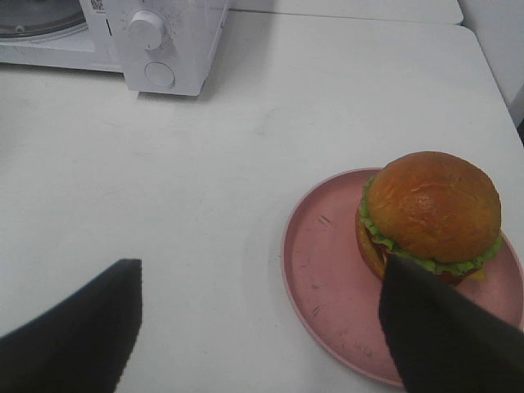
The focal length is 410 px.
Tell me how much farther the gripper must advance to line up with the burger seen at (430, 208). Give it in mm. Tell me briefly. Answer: About 170 mm, forward only.
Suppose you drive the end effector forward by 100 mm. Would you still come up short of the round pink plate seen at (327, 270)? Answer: yes
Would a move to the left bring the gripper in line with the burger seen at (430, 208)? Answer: no
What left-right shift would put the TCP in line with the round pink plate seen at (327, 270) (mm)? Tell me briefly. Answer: Probably 65 mm to the right.
